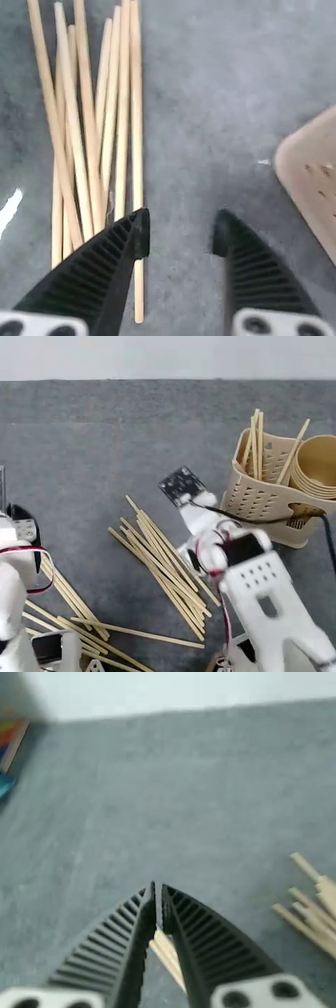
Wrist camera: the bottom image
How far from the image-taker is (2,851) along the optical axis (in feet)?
1.273

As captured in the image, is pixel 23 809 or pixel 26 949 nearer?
pixel 26 949

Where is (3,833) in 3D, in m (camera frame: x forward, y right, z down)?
(0.402, -0.204, -0.008)

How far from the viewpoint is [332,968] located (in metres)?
0.267

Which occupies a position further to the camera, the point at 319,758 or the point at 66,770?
the point at 66,770

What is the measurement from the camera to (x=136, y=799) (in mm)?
398

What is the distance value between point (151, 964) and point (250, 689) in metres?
0.411

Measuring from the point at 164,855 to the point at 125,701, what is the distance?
282mm

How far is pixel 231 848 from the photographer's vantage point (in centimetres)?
34.1

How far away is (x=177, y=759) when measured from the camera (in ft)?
1.389

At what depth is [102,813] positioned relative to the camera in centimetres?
39.5

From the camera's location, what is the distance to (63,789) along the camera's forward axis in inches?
16.78

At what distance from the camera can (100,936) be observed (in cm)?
9.7

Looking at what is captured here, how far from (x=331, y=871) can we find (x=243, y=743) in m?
0.205

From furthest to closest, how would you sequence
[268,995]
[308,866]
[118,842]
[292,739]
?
[292,739] > [118,842] > [308,866] > [268,995]

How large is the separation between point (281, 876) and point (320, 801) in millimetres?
108

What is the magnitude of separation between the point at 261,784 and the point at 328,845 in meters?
0.107

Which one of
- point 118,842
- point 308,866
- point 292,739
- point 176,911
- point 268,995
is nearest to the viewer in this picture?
point 268,995

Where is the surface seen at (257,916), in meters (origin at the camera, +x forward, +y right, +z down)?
(0.300, 0.085, 0.073)

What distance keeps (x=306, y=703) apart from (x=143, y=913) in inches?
17.81

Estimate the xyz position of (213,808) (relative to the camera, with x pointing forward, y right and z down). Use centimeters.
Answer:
(37.2, 5.4, -3.7)

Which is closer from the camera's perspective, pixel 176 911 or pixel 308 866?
pixel 176 911

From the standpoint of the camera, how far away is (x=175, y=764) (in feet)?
1.373
